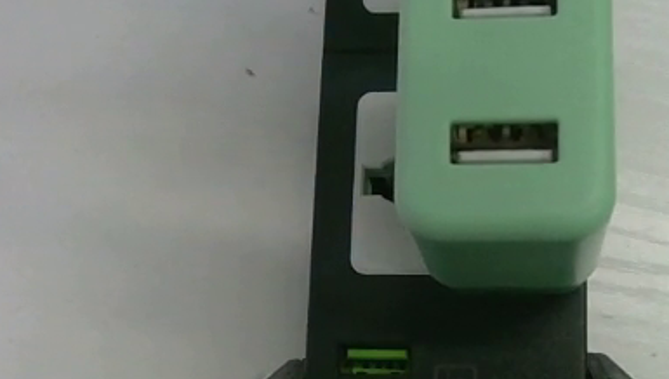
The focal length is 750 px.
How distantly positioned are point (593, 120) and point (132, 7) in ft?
0.45

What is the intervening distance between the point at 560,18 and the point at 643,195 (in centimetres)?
8.0

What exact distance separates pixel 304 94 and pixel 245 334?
55mm

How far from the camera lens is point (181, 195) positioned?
0.578ft

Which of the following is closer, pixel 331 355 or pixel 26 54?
pixel 331 355

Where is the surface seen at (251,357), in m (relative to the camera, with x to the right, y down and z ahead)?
(-0.017, 0.036, 0.162)

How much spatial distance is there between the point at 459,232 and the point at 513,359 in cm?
4.4

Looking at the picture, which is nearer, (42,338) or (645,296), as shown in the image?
(645,296)

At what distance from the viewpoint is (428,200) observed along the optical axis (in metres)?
0.09

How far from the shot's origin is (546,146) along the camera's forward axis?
0.09 metres

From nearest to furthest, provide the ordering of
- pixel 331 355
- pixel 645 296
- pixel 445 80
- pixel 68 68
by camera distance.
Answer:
pixel 445 80, pixel 331 355, pixel 645 296, pixel 68 68

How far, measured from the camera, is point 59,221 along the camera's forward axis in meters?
0.18

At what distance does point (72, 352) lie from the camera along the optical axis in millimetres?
171

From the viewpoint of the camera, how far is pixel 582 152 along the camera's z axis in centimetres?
8.3

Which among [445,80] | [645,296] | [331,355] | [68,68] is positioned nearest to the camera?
[445,80]

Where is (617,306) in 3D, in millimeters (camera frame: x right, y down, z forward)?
(59, 24, 149)

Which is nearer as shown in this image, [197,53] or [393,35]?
[393,35]

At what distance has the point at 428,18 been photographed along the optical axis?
92 mm

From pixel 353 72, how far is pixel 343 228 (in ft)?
0.09

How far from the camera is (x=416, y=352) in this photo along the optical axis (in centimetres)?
12.4

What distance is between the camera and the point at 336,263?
5.18 inches

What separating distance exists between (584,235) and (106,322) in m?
0.12

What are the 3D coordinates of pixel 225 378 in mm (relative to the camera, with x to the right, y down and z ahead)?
(-23, 40, 162)
